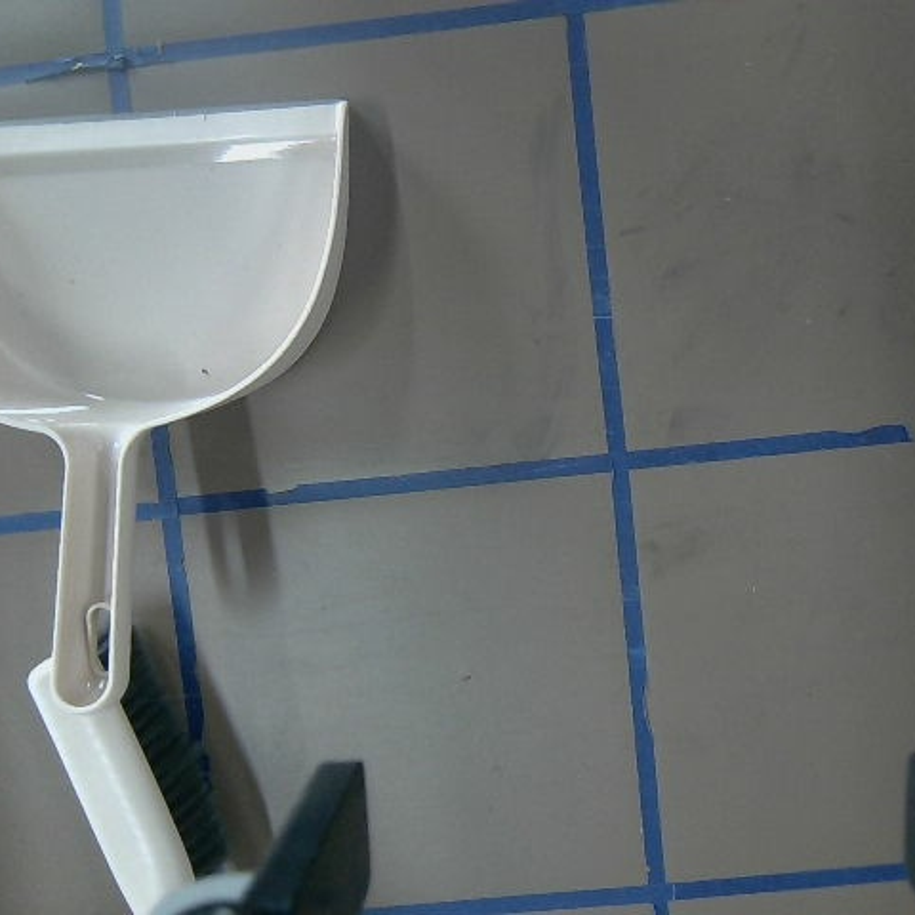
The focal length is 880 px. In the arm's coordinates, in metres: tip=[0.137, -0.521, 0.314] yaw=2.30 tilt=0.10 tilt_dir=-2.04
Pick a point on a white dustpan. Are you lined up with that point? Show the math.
White dustpan: pixel (145, 262)
Going straight down, the gripper lands at: (613, 565)
Gap right in the picture ≈ -0.244 m
Gap up in the picture ≈ 0.165 m
Picture right, in the arm's axes = (cos(yaw), sin(yaw)) = (cos(2.30), sin(2.30)) = (-0.666, 0.746)
Picture up, in the arm's axes = (-sin(yaw), cos(yaw)) = (-0.746, -0.666)
Move = gap right * picture right + gap up * picture up = -0.244 * (-0.666, 0.746) + 0.165 * (-0.746, -0.666) = (0.039, -0.292) m
Goal = tip + move = (0.137, -0.521) + (0.039, -0.292) = (0.176, -0.813) m
Length of the move = sqrt(0.039^2 + (-0.292)^2) = 0.295 m
Lined up (within 0.02 m)? 0.295 >= 0.02, so no
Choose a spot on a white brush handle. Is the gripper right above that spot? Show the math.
White brush handle: pixel (107, 767)
Going straight down, the gripper lands at: (613, 565)
Gap right in the picture ≈ -0.250 m
Gap up in the picture ≈ -0.089 m
Picture right, in the arm's axes = (cos(yaw), sin(yaw)) = (cos(2.30), sin(2.30)) = (-0.666, 0.746)
Picture up, in the arm's axes = (-sin(yaw), cos(yaw)) = (-0.746, -0.666)
Move = gap right * picture right + gap up * picture up = -0.250 * (-0.666, 0.746) + (-0.089) * (-0.746, -0.666) = (0.233, -0.127) m
Goal = tip + move = (0.137, -0.521) + (0.233, -0.127) = (0.370, -0.648) m
Length of the move = sqrt(0.233^2 + (-0.127)^2) = 0.265 m
Lined up (within 0.02 m)? 0.265 >= 0.02, so no
